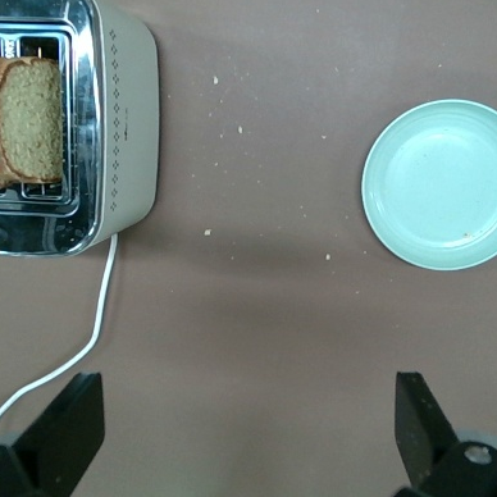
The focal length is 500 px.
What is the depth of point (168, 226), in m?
0.620
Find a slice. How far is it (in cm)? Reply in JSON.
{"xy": [19, 87], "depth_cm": 40.6}
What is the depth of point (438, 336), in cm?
61.6
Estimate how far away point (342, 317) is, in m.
0.621
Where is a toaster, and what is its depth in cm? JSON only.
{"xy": [14, 10], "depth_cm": 41.5}
